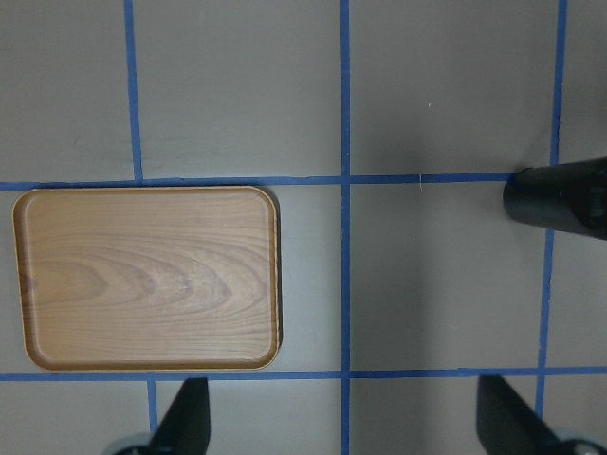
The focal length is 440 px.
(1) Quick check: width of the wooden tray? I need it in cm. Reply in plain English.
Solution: Looks like 31.1 cm.
